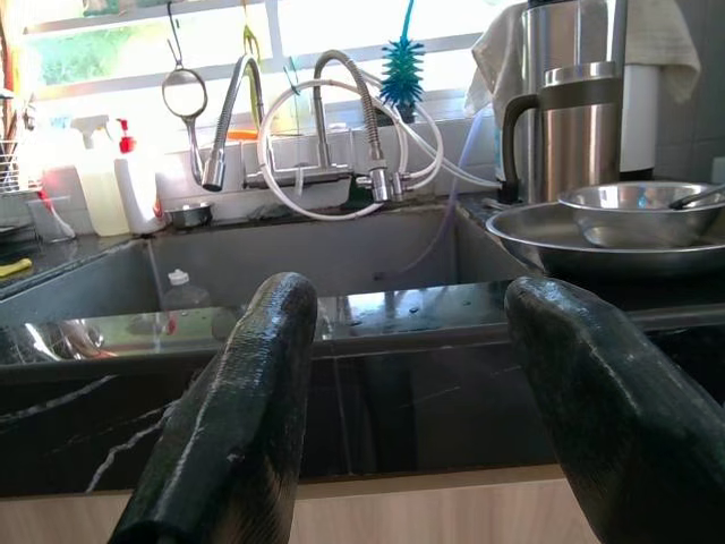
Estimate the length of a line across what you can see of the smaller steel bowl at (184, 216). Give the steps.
Real size ≈ 7.1 cm
Endpoints: (170, 218), (211, 213)
Apparent size = √((211 − 170)² + (218 − 213)²) = 41 px
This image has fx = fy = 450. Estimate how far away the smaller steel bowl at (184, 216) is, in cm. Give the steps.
Depth = focal length × real size ÷ apparent size = 450 × 7.1 ÷ 41 = 77.9 cm
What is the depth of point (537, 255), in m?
0.33
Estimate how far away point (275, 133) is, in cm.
79.7
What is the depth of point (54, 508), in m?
0.35
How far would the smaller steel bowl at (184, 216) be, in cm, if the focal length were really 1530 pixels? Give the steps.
Depth = focal length × real size ÷ apparent size = 1530 × 7.1 ÷ 41 = 265.0 cm
